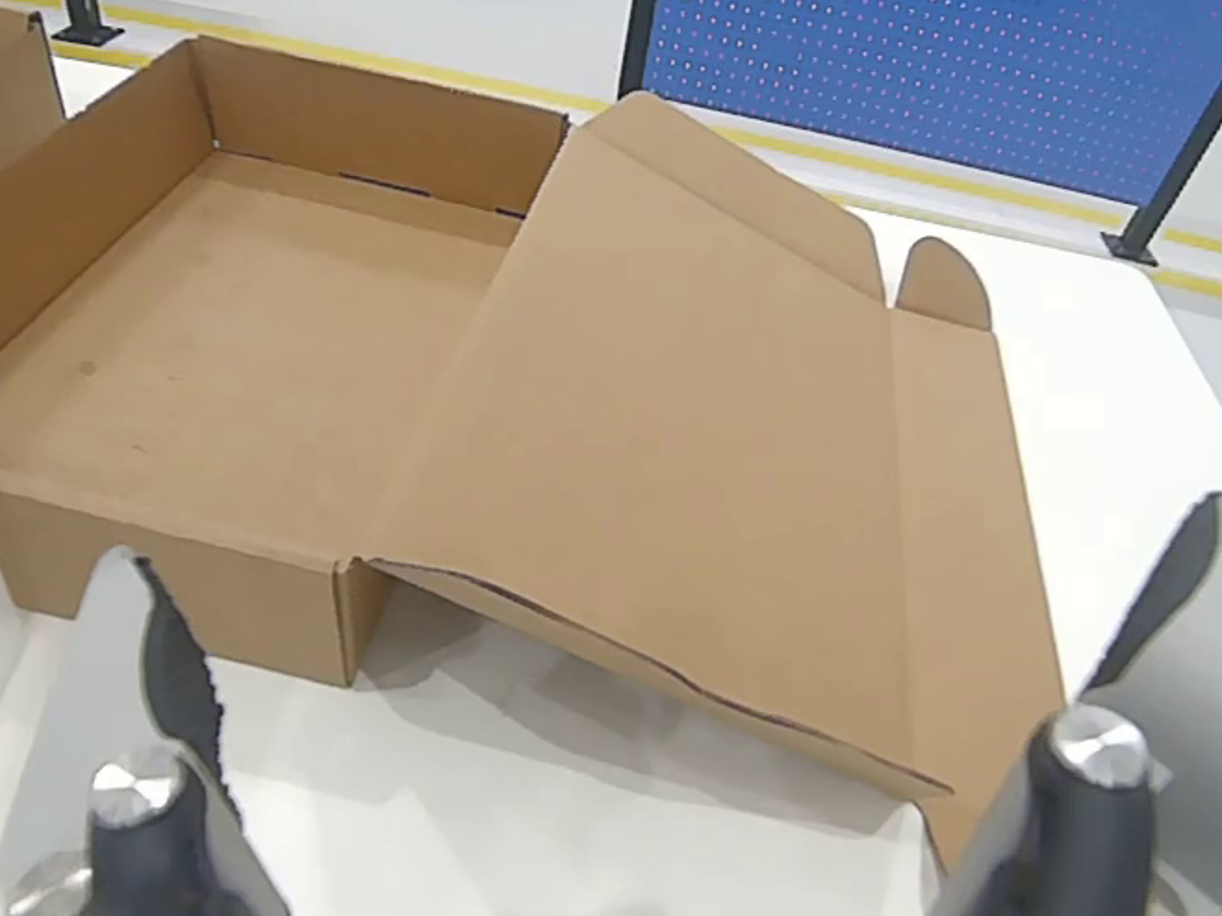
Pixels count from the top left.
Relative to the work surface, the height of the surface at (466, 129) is 1.9 inches.
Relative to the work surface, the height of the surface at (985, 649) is 0.0 inches.
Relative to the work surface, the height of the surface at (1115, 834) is 8.4 inches.
